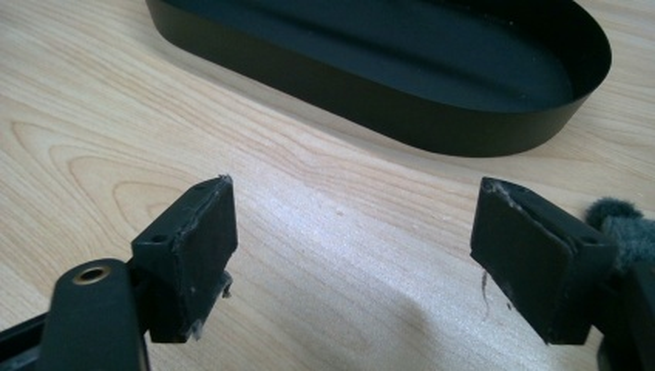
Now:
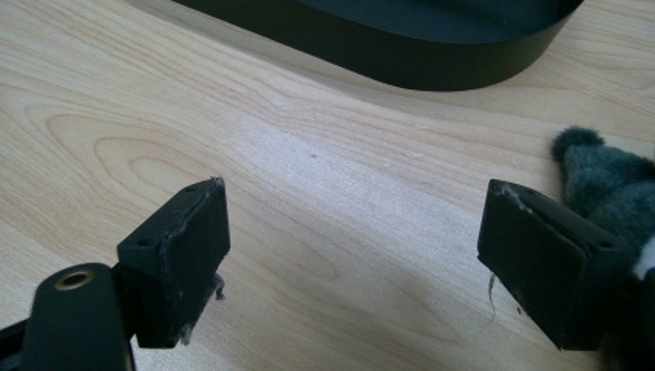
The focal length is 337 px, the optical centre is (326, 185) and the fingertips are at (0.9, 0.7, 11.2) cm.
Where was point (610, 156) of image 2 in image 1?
[653, 229]
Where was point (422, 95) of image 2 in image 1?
[448, 159]
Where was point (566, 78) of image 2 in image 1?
[589, 151]
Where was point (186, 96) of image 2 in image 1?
[212, 146]
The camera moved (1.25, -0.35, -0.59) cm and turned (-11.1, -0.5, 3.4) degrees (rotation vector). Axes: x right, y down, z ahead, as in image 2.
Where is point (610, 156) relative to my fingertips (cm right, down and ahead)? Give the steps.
Match in image 1: (653, 229)
Lens distortion: small
Corrected for the turn = (653, 229) rotated by (11.1, 0.5, -3.4) degrees = (659, 144)
Shift in x = 659 - 610 = 49 px
Pixels from centre = 659 - 326 = 333 px
Depth = (focal length · move right - pixels from centre · move ahead) / shift = (337 · 1.25 - 333 · (-0.59)) / 49 = (421.25 - (-196.47)) / 49 = 617.72 / 49 = 12.6 cm
Right of the camera = (x - centre x) · depth / focal length = (610 - 326) · 12.6 / 337 = 10.6 cm
Down from the camera = (y - centre y) · depth / focal length = (156 - 185) · 12.6 / 337 = -1.1 cm
Offset = (right, down, depth) - fingertips = (10.6, -1.1, 12.6) - (0.9, 0.7, 11.2) = (9.7, -1.8, 1.4) cm
Between the fingers? no
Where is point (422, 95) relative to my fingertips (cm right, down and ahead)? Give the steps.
Match in image 1: (448, 159)
Lens distortion: small
Corrected for the turn = (448, 159) rotated by (11.1, 0.5, -3.4) degrees = (452, 84)
Shift in x = 452 - 422 = 30 px
Pixels from centre = 452 - 326 = 126 px
Depth = (focal length · move right - pixels from centre · move ahead) / shift = (337 · 1.25 - 126 · (-0.59)) / 30 = (421.25 - (-74.34)) / 30 = 495.59 / 30 = 16.5 cm
Right of the camera = (x - centre x) · depth / focal length = (422 - 326) · 16.5 / 337 = 4.7 cm
Down from the camera = (y - centre y) · depth / focal length = (95 - 185) · 16.5 / 337 = -4.4 cm
Offset = (right, down, depth) - fingertips = (4.7, -4.4, 16.5) - (0.9, 0.7, 11.2) = (3.8, -5.1, 5.3) cm
Between the fingers? no
